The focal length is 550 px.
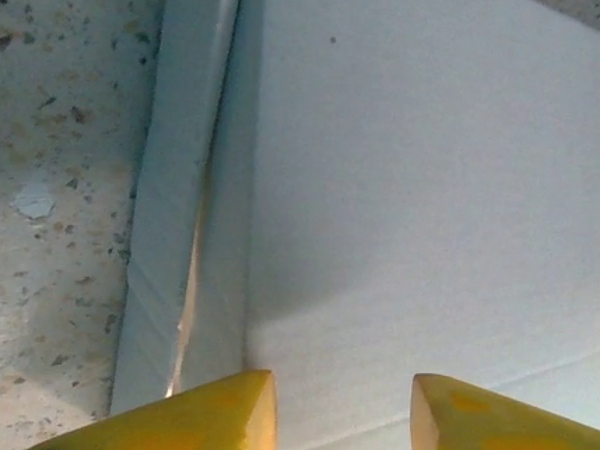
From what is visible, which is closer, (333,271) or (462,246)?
(333,271)

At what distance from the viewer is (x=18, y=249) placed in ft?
0.390

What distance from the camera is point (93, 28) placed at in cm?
11.0

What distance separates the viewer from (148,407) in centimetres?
7.8

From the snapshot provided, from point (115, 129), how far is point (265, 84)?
4.2 centimetres

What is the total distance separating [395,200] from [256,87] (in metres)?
0.040

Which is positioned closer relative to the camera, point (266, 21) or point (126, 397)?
point (266, 21)

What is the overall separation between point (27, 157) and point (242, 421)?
2.90 inches

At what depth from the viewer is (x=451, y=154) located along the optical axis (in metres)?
0.125

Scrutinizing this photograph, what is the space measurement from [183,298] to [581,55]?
131 millimetres

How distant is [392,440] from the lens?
0.417 ft

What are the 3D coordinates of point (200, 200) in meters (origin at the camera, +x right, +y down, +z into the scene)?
(-0.020, -0.005, 0.110)

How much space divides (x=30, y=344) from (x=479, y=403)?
0.101m

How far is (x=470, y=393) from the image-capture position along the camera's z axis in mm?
80

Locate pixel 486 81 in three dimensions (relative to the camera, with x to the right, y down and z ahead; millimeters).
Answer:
(46, -35, 129)

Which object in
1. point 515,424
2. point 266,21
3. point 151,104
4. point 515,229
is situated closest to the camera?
point 515,424

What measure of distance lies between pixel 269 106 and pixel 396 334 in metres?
0.059

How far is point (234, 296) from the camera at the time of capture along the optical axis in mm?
101

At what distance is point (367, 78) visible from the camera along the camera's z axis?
108mm

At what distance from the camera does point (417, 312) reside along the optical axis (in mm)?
125

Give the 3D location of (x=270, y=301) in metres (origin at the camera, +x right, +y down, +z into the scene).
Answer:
(-0.005, 0.014, 0.101)

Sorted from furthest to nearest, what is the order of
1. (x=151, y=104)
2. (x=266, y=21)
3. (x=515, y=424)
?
(x=151, y=104), (x=266, y=21), (x=515, y=424)

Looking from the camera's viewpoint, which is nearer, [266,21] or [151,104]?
[266,21]
